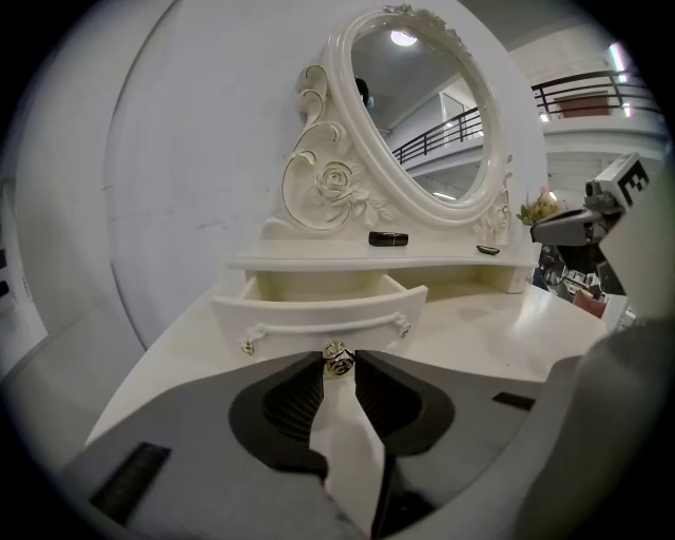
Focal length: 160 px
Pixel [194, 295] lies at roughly 28.5 cm from the camera.
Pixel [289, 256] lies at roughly 16.2 cm from the camera.
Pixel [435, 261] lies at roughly 18.9 cm from the camera.
